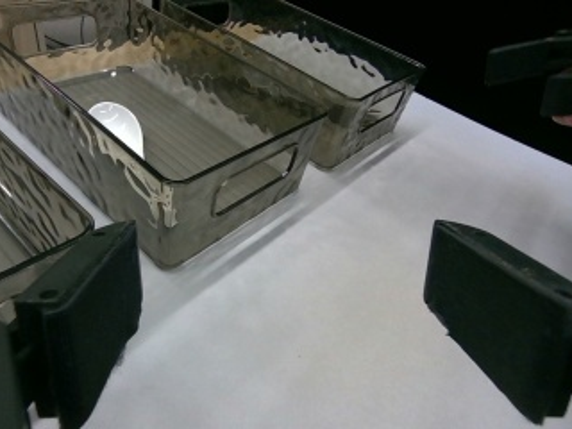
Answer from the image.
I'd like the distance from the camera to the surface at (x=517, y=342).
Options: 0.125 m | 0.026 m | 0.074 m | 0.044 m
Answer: 0.074 m
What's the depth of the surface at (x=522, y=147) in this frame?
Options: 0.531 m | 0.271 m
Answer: 0.531 m
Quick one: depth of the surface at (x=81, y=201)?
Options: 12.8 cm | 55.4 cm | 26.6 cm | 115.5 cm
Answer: 26.6 cm
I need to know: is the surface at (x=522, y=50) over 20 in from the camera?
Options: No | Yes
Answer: No
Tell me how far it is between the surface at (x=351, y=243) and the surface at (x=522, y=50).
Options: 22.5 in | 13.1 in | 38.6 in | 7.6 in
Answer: 7.6 in
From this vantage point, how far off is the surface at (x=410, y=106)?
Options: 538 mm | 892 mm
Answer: 538 mm
